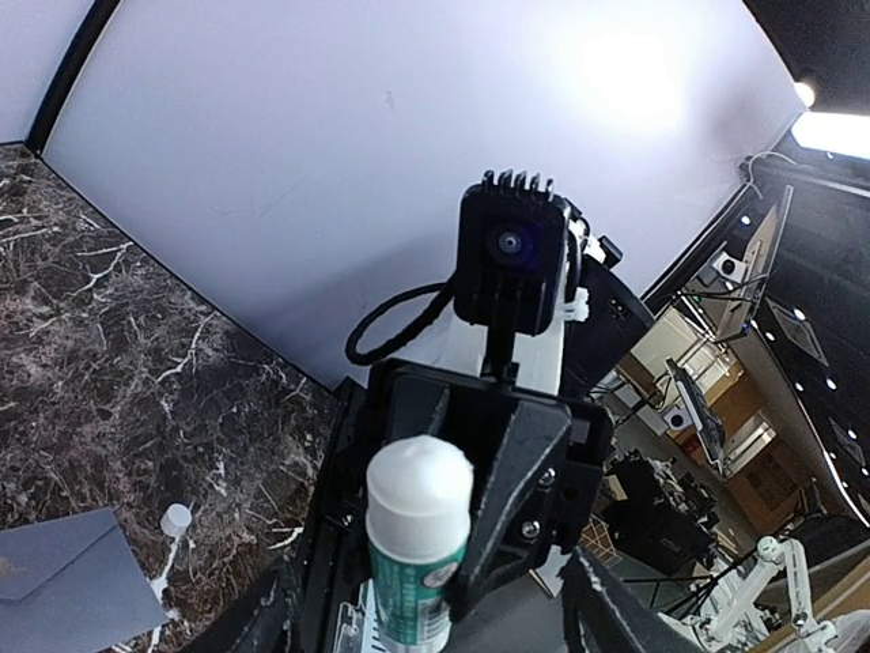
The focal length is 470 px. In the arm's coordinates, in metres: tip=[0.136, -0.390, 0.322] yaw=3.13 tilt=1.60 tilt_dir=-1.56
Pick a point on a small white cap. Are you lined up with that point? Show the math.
Small white cap: pixel (177, 517)
Where the gripper would land if lowered vertically: (434, 575)
Error right in the picture ≈ -0.043 m
Error up in the picture ≈ 0.192 m
Picture right, in the arm's axes = (cos(yaw), sin(yaw)) = (cos(3.13), sin(3.13)) = (-1.000, 0.012)
Picture up, in the arm's axes = (-sin(yaw), cos(yaw)) = (-0.012, -1.000)
Move = error right × picture right + error up × picture up = -0.043 × (-1.000, 0.012) + 0.192 × (-0.012, -1.000) = (0.041, -0.193) m
New position = tip + move = (0.136, -0.390) + (0.041, -0.193) = (0.177, -0.583) m
Distance to move = √(0.041² + (-0.193)²) = 0.197 m
Lined up (within 0.02 m)? 0.197 ≥ 0.02, so no
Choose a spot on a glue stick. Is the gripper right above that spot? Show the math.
Glue stick: pixel (418, 476)
Where the gripper would land if lowered vertically: (434, 575)
Error right in the picture ≈ -0.019 m
Error up in the picture ≈ 0.005 m
Picture right, in the arm's axes = (cos(yaw), sin(yaw)) = (cos(3.13), sin(3.13)) = (-1.000, 0.012)
Picture up, in the arm's axes = (-sin(yaw), cos(yaw)) = (-0.012, -1.000)
Move = error right × picture right + error up × picture up = -0.019 × (-1.000, 0.012) + 0.005 × (-0.012, -1.000) = (0.019, -0.005) m
New position = tip + move = (0.136, -0.390) + (0.019, -0.005) = (0.155, -0.395) m
Distance to move = √(0.019² + (-0.005)²) = 0.01965 m
Lined up (within 0.02 m)? 0.01965 < 0.02, so yes
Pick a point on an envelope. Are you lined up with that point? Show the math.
Envelope: pixel (76, 595)
Where the gripper would land if lowered vertically: (434, 575)
Error right in the picture ≈ -0.081 m
Error up in the picture ≈ 0.081 m (as if seen from straight overhead; perspective puts the point's pixel below the landing spot)
Picture right, in the arm's axes = (cos(yaw), sin(yaw)) = (cos(3.13), sin(3.13)) = (-1.000, 0.012)
Picture up, in the arm's axes = (-sin(yaw), cos(yaw)) = (-0.012, -1.000)
Move = error right × picture right + error up × picture up = -0.081 × (-1.000, 0.012) + 0.081 × (-0.012, -1.000) = (0.080, -0.082) m
New position = tip + move = (0.136, -0.390) + (0.080, -0.082) = (0.216, -0.472) m
Distance to move = √(0.080² + (-0.082)²) = 0.115 m
Lined up (within 0.02 m)? 0.115 ≥ 0.02, so no
